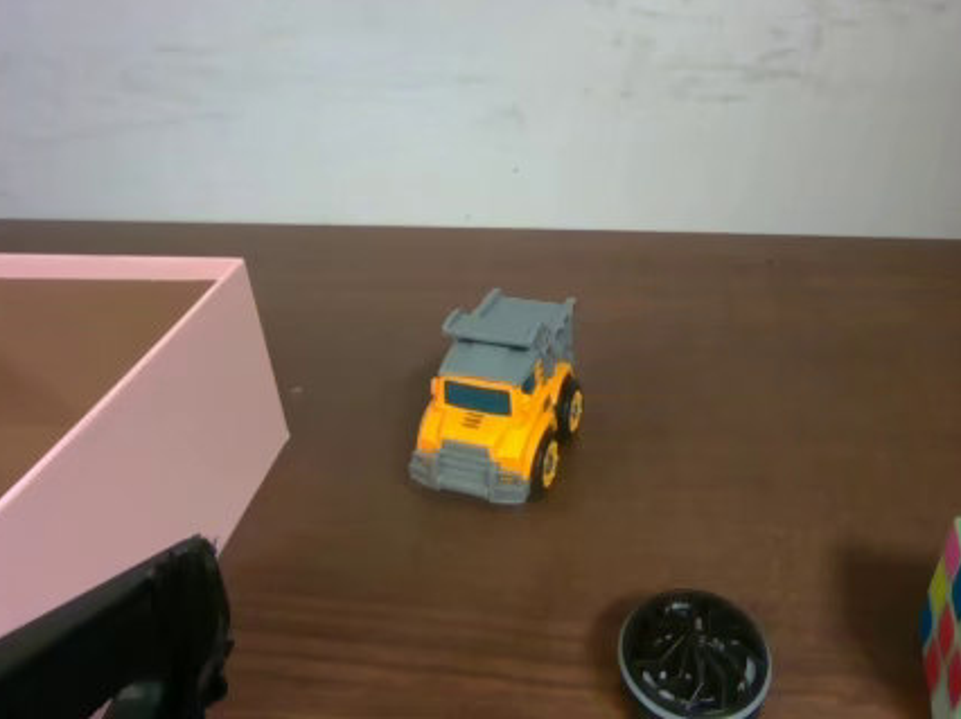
Question: Need to align with the black round disc at (695, 659): what's my horizontal and vertical correction?
Answer: 3.9 centimeters right, 13.6 centimeters down

Question: Determine how far the end effector tips are from the yellow toy truck at (499, 420).
Answer: 23.3 centimeters

Question: In the direction the fingers point, how far is the black round disc at (695, 659) ahead of the jaws?
Answer: 10.2 centimeters

